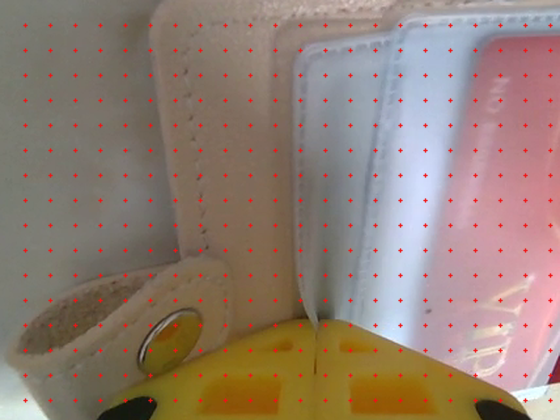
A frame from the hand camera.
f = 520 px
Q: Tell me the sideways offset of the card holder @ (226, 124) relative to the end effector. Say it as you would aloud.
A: left: one centimetre
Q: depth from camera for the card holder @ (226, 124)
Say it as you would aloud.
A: seven centimetres
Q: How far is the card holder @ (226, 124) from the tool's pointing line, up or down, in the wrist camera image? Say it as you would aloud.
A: up: five centimetres
